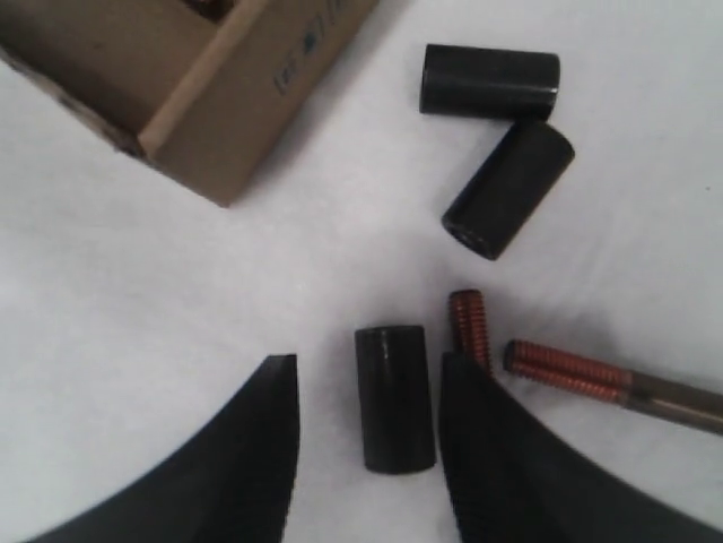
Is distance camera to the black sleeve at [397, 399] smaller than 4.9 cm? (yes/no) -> no
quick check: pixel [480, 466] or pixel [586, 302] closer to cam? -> pixel [480, 466]
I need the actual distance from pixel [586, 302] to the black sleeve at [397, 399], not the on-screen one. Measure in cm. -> 5.6
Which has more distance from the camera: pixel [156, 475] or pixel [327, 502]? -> pixel [327, 502]
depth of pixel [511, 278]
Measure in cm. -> 14.1
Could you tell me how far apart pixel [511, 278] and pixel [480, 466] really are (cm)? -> 6.3
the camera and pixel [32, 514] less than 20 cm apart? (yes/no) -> yes
